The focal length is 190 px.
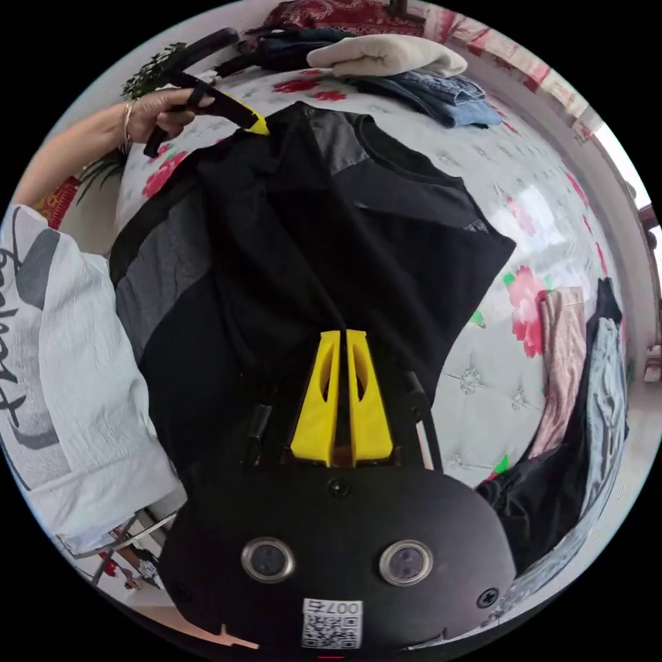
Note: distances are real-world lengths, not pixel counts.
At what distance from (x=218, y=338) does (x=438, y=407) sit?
0.875 feet

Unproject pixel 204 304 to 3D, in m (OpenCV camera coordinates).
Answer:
(-0.144, -0.037, 0.187)

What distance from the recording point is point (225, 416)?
185mm

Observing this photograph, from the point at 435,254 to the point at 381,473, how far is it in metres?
0.218

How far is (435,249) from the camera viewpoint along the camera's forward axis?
0.616 ft

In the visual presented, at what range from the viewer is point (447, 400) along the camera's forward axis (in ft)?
0.673

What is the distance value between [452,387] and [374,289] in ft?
0.506

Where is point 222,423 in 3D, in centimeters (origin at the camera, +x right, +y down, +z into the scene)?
(-12.4, 9.6, 18.3)

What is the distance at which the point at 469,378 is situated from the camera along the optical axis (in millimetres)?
206

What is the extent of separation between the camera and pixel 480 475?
0.204 metres

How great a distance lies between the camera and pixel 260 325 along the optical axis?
0.596ft

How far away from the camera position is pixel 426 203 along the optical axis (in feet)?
0.639

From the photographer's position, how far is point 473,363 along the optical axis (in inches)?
8.11

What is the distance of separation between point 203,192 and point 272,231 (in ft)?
0.440

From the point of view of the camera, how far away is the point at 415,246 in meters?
0.188

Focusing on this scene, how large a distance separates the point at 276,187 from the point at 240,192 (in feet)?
0.141

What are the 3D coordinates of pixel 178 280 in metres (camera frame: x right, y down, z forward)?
(-0.185, -0.069, 0.183)

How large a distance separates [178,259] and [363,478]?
0.905 feet
